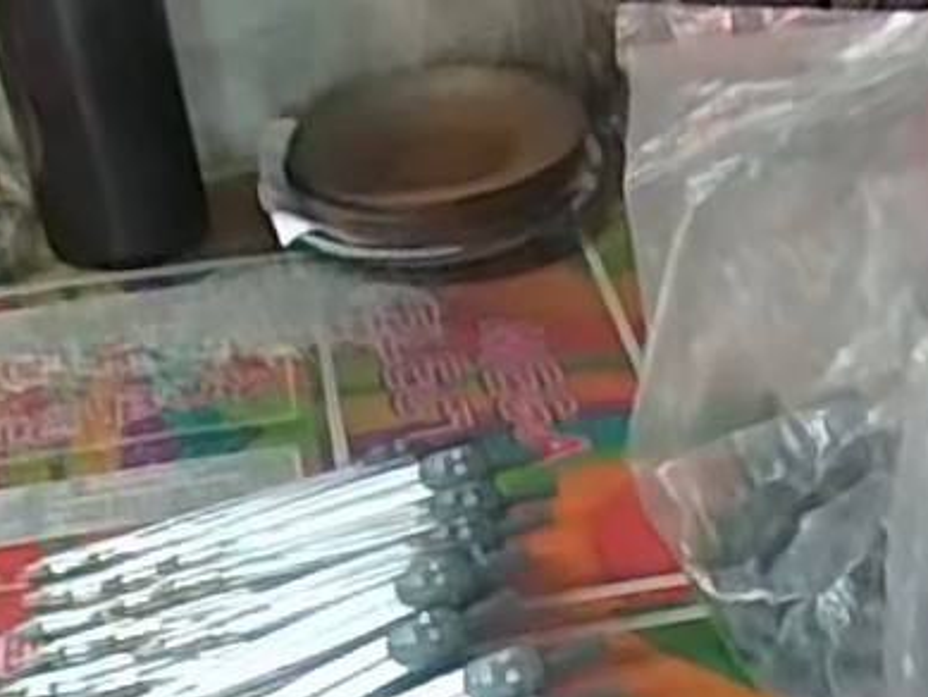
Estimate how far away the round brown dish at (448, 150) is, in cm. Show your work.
Opposite edges: (258, 171), (595, 154)
True span ≈ 13.4 cm
Span in pixels = √((595 − 258)² + (171 − 154)²) = 337 px
Focal length ≈ 1590 px
Depth = focal length × true span / span in pixels = 1590 × 13.4 / 337 = 63.2 cm
